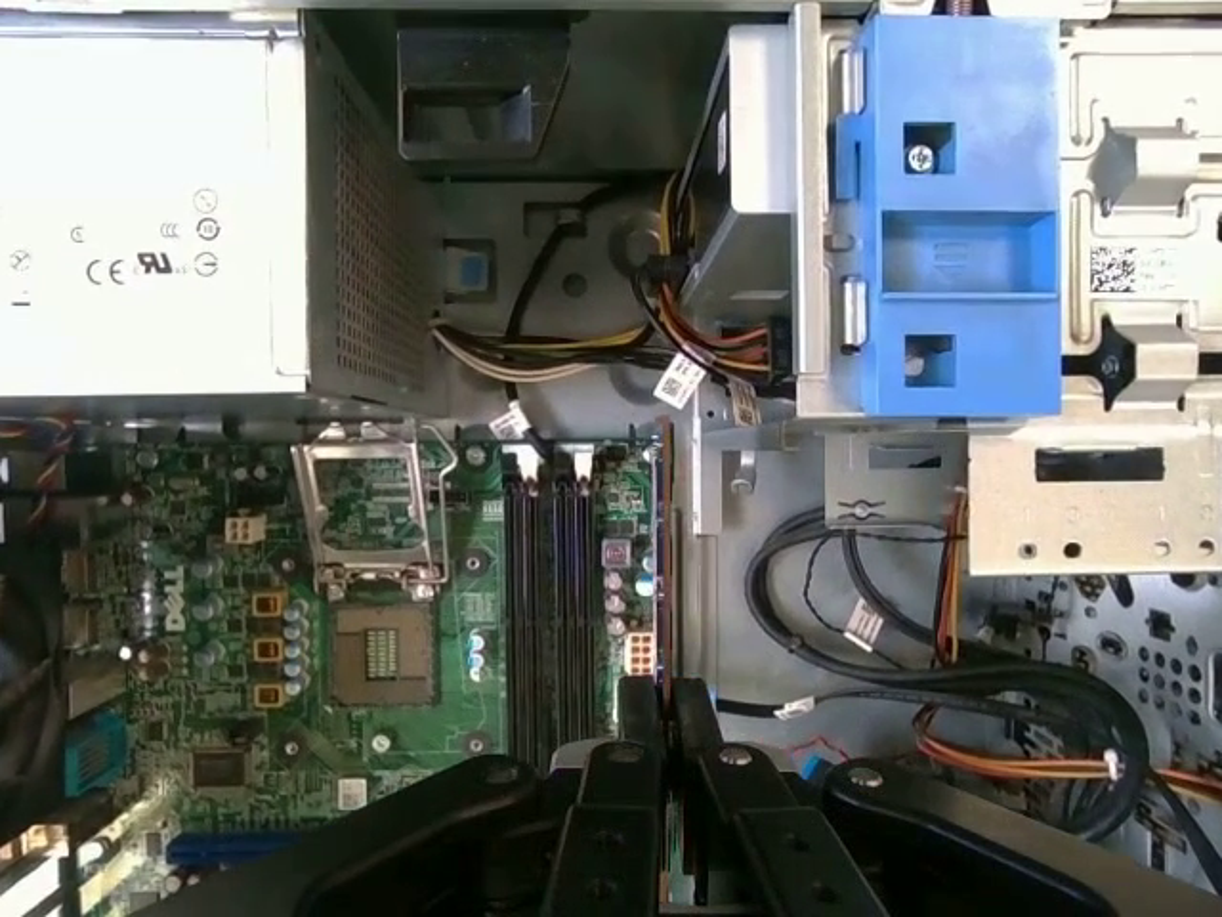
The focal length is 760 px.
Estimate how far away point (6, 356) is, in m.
0.160
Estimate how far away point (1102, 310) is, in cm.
16.4
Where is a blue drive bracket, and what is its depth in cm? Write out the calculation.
Pixel: (948, 157)
Endpoints: (852, 217), (1058, 215)
Apparent size = sqrt((1058 - 852)^2 + (217 - 215)^2) = 206 px
Actual size: about 4.1 cm
Distance from the camera = focal length * actual size / apparent size = 760 * 4.1 / 206 = 15.1 cm
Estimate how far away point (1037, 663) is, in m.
0.270
